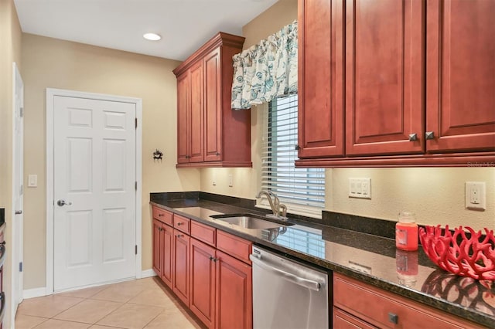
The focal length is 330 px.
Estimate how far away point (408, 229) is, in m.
1.520
